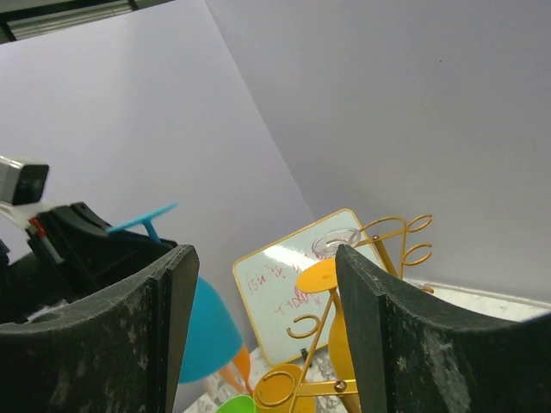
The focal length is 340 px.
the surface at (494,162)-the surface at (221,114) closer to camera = surface at (494,162)
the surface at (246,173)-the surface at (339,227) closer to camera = surface at (339,227)
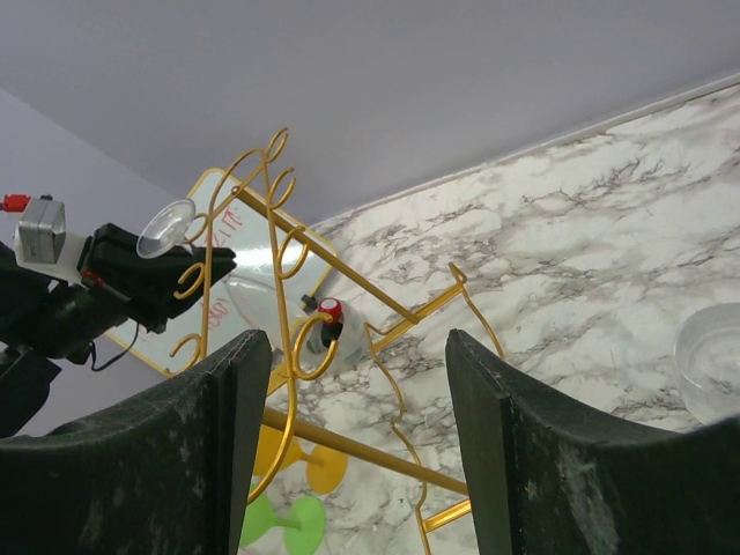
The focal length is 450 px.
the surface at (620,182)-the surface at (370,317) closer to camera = surface at (620,182)
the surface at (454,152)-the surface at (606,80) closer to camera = surface at (606,80)
